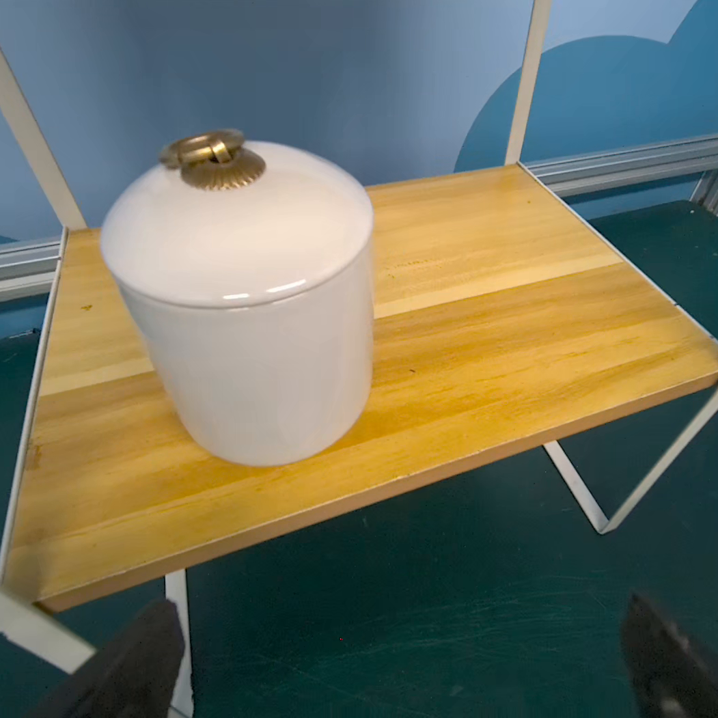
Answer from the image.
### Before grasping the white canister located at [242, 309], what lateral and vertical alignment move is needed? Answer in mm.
38 to the left; 45 up

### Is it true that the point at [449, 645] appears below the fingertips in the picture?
yes

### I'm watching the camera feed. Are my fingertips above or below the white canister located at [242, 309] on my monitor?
below

